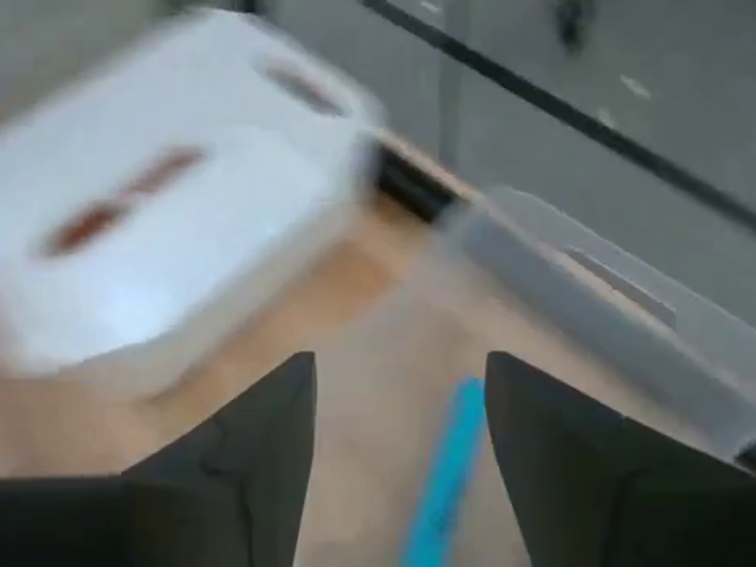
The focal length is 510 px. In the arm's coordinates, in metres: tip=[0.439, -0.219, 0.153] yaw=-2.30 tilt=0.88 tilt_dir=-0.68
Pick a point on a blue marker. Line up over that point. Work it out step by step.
Blue marker: pixel (448, 457)
Where the gripper would land: (396, 486)
Gap right in the picture: about 0.025 m
Gap up in the picture: about 0.011 m
Picture right, in the arm's axes = (cos(yaw), sin(yaw)) = (cos(-2.30), sin(-2.30)) = (-0.666, -0.746)
Picture up, in the arm's axes = (-sin(yaw), cos(yaw)) = (0.746, -0.666)
Move = gap right * picture right + gap up * picture up = 0.025 * (-0.666, -0.746) + 0.011 * (0.746, -0.666) = (-0.008, -0.026) m
New position = tip + move = (0.439, -0.219) + (-0.008, -0.026) = (0.431, -0.245) m
Length of the move = sqrt((-0.008)^2 + (-0.026)^2) = 0.027 m
Lined up already (within 0.02 m)? 0.027 >= 0.02, so no
